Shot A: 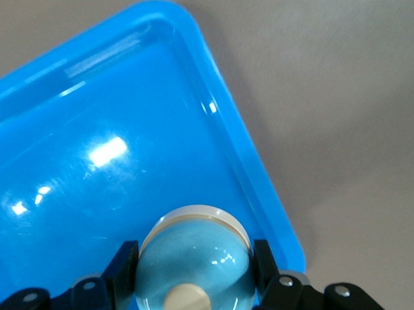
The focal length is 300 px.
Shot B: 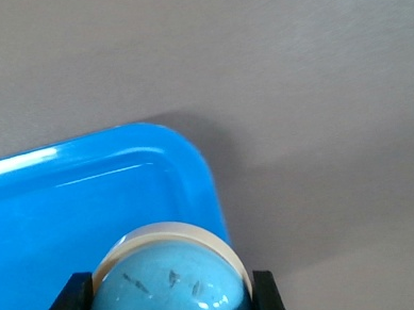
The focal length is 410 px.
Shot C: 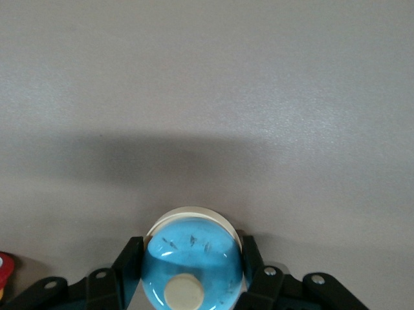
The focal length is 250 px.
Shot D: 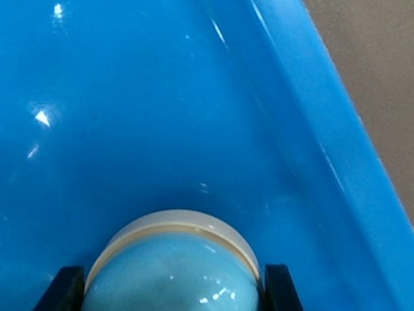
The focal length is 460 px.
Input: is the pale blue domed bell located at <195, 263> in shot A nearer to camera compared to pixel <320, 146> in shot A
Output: Yes
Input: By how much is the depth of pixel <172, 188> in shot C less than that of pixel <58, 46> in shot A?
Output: 7 centimeters
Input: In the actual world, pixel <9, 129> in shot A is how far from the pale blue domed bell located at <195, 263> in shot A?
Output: 24 centimeters
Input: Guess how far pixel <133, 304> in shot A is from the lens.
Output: 28 centimeters
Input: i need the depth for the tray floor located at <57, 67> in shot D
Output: 17 centimeters
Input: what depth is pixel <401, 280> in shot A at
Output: 27 centimeters
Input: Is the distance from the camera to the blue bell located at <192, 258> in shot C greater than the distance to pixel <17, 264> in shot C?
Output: No
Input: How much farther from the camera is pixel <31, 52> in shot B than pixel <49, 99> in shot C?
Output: 7 centimeters
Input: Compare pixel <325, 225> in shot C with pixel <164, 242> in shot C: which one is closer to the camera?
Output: Pixel <164, 242> in shot C
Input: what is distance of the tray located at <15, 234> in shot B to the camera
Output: 24 centimeters
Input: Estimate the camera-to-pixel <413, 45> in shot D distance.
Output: 16 centimeters
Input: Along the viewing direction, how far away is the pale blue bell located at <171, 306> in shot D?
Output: 13 centimeters
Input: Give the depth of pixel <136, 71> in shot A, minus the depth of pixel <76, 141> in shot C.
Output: 9 centimeters
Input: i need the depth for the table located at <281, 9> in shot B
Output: 22 centimeters
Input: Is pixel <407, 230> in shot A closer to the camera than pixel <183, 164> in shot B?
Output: No
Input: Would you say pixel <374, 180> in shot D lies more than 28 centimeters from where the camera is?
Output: No
